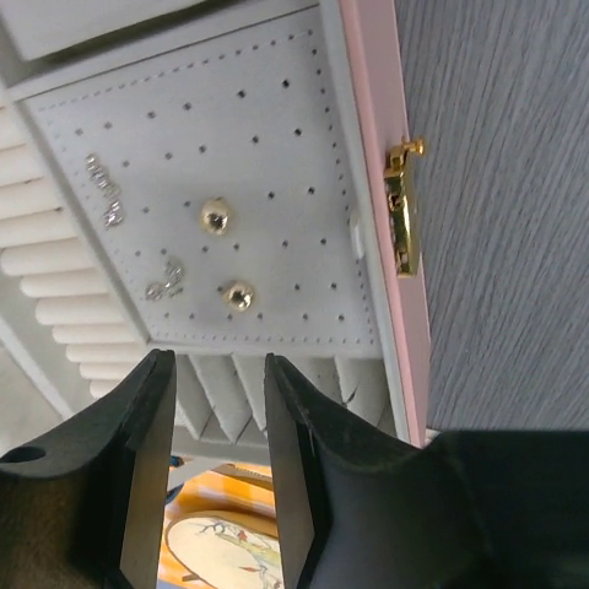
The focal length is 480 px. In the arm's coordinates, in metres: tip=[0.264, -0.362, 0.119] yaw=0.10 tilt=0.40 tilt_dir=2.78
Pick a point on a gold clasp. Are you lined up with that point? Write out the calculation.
Gold clasp: pixel (404, 204)
Where the gripper would land: (243, 308)
Gap right in the picture ≈ 0.042 m
Gap up in the picture ≈ 0.048 m
Picture right, in the arm's axes = (cos(yaw), sin(yaw)) = (cos(0.10), sin(0.10)) = (0.995, 0.100)
Picture up, in the arm's axes = (-sin(yaw), cos(yaw)) = (-0.100, 0.995)
Move = gap right * picture right + gap up * picture up = 0.042 * (0.995, 0.100) + 0.048 * (-0.100, 0.995) = (0.037, 0.052) m
Target = tip + move = (0.264, -0.362) + (0.037, 0.052) = (0.301, -0.310) m
Distance to move = sqrt(0.037^2 + 0.052^2) = 0.064 m
Lined up (within 0.02 m)? 0.064 >= 0.02, so no
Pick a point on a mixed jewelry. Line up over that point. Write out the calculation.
Mixed jewelry: pixel (165, 286)
Where the gripper would land: (243, 308)
Gap right in the picture ≈ -0.031 m
Gap up in the picture ≈ -0.001 m
Picture right, in the arm's axes = (cos(yaw), sin(yaw)) = (cos(0.10), sin(0.10)) = (0.995, 0.100)
Picture up, in the arm's axes = (-sin(yaw), cos(yaw)) = (-0.100, 0.995)
Move = gap right * picture right + gap up * picture up = -0.031 * (0.995, 0.100) + (-0.001) * (-0.100, 0.995) = (-0.031, -0.004) m
Target = tip + move = (0.264, -0.362) + (-0.031, -0.004) = (0.233, -0.366) m
Distance to move = sqrt((-0.031)^2 + (-0.004)^2) = 0.031 m
Lined up already (within 0.02 m)? 0.031 >= 0.02, so no
